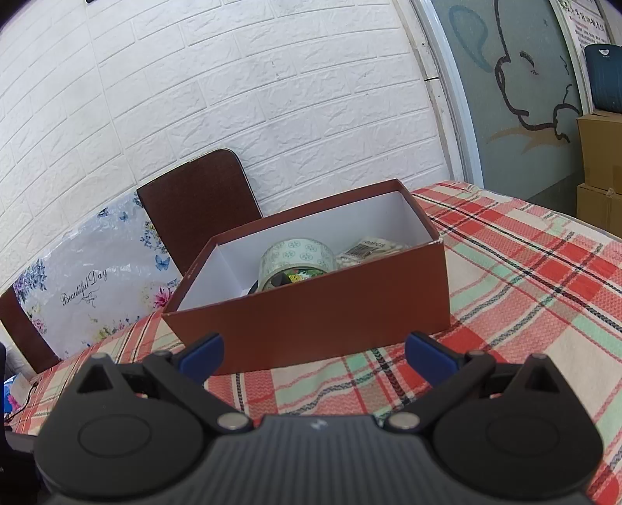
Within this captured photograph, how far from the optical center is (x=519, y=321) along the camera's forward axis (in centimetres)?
21.2

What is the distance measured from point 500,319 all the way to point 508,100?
73.3 cm

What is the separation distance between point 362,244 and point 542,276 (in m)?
0.214

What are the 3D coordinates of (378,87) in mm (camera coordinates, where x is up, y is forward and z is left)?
(385, 522, -126)

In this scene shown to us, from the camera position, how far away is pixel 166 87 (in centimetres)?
41.3

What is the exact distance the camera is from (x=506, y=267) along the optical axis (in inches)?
10.95

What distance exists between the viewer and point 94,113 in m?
0.378

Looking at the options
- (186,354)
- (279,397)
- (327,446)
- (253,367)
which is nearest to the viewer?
(327,446)

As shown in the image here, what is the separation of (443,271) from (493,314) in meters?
0.080

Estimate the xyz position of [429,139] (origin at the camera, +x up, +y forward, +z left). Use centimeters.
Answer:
(30.2, 59.4, -25.8)

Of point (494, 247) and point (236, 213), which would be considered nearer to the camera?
point (494, 247)

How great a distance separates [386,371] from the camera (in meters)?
0.234

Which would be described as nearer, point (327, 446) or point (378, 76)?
point (327, 446)

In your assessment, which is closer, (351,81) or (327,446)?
(327,446)

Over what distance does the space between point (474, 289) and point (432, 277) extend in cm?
9.7

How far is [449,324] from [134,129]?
59.8cm

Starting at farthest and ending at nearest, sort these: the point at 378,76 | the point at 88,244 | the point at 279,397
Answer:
the point at 378,76 > the point at 88,244 > the point at 279,397

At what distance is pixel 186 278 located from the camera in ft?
1.032

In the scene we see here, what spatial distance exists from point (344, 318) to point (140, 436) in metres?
0.206

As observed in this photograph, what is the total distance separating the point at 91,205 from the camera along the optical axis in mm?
442

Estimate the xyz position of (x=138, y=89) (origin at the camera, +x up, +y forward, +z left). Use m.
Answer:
(0.343, 0.394, 0.345)

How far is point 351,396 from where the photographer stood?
0.728 feet

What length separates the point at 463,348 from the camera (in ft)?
0.722
